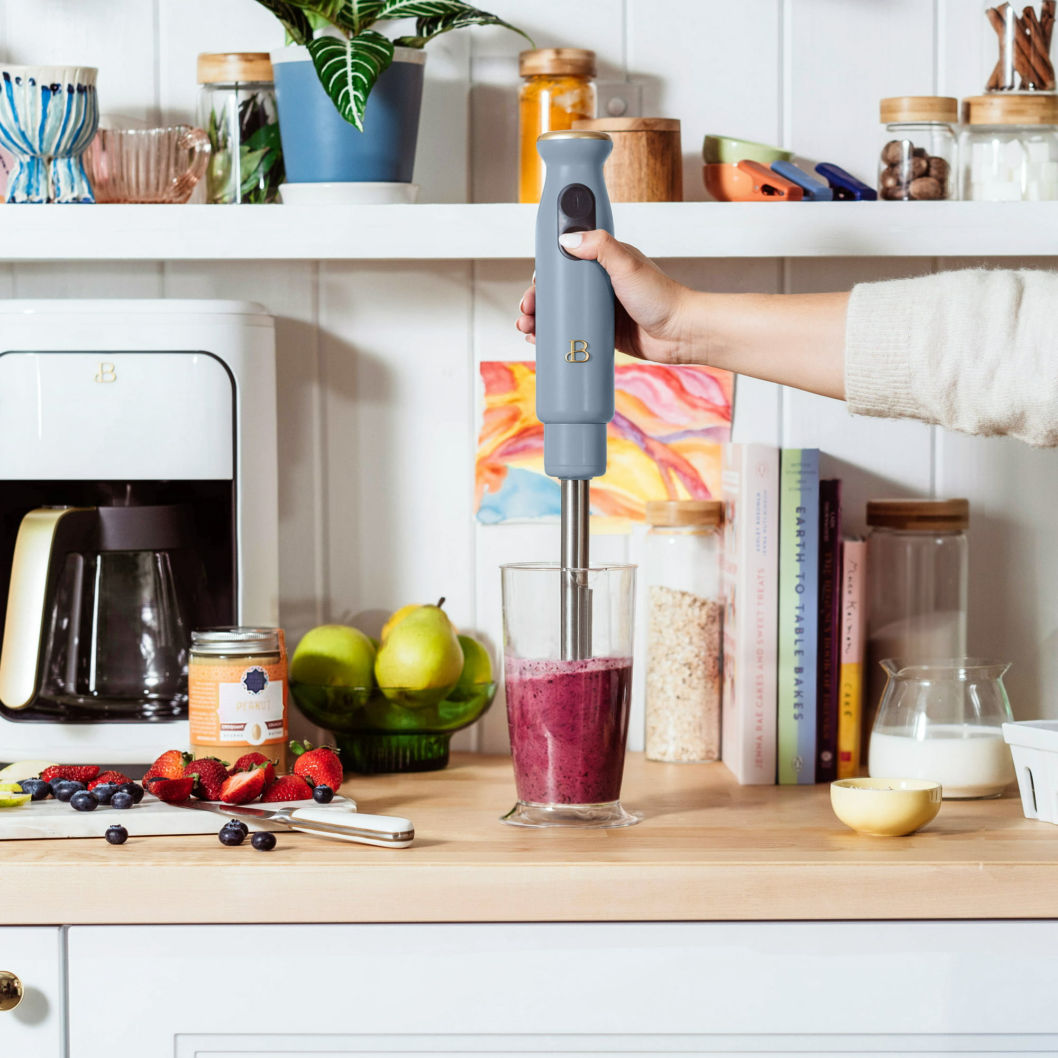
Q: Determine the physical width of the glass jar with bamboo lid at pixel <683, 628>.
A: 11 cm
B: 3 cm
C: 5 cm
A: C
Q: Please estimate the real-world length of the glass jar with bamboo lid at pixel <683, 628>, taking its longest visible dimension.
A: 19 cm
B: 29 cm
A: A
Q: Given the immersion blender at pixel <574, 353> and the glass jar with bamboo lid at pixel <683, 628>, return the one farther from the camera.
A: the glass jar with bamboo lid
B: the immersion blender
A: A
Q: From this vantage point, how far off is the green glass fruit bowl at pixel <391, 722>?
A: 73 cm
B: 134 cm
A: B
